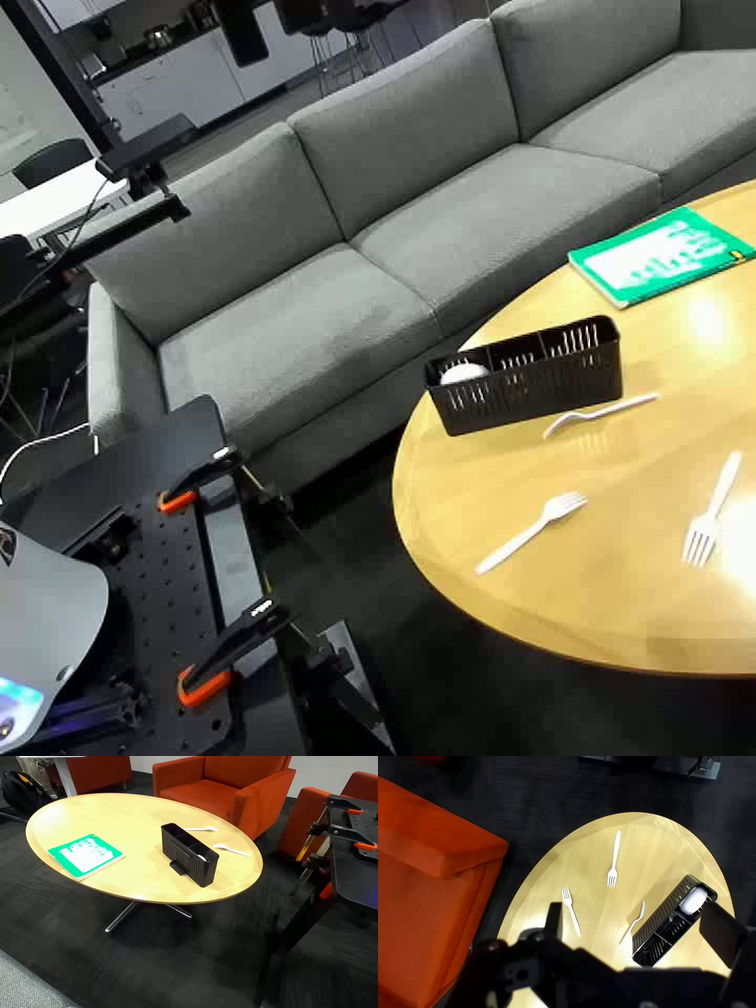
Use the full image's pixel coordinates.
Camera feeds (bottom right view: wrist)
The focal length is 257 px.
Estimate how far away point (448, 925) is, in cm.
92.6
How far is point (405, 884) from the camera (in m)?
0.901
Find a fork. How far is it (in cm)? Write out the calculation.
Pixel: (571, 910)
Edge pixels: (563, 887), (576, 934)
Apparent size = sqrt((576 - 563)**2 + (934 - 887)**2) = 49 px
Actual size ~ 15.4 cm
Distance from the camera = focal length * actual size / apparent size = 257 * 15.4 / 49 = 80.8 cm
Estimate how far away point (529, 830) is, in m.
1.244
